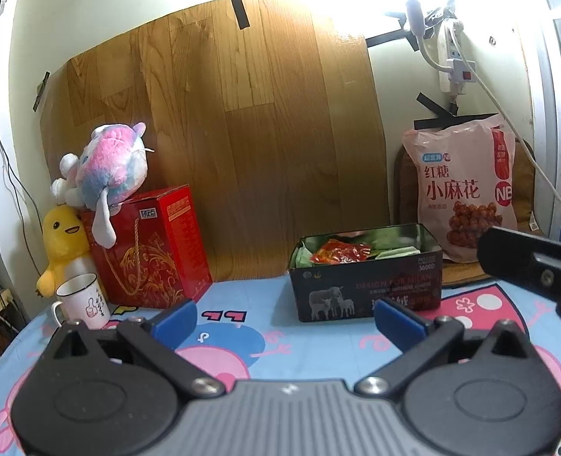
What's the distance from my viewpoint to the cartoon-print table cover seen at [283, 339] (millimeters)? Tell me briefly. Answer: 348 mm from the camera.
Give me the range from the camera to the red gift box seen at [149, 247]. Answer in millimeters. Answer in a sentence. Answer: Its depth is about 421 mm.
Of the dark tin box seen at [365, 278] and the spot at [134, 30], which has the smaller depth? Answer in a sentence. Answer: The dark tin box seen at [365, 278] is closer.
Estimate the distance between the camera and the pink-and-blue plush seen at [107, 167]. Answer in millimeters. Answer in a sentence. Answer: I'd estimate 379 mm.
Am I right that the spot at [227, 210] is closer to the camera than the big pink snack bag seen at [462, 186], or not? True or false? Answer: false
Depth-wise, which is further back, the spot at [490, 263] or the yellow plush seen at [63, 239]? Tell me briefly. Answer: The yellow plush seen at [63, 239], by depth.
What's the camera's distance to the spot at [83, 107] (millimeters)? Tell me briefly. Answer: Looks like 460 mm.
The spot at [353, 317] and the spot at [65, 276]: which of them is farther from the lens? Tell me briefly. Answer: Looks like the spot at [65, 276].
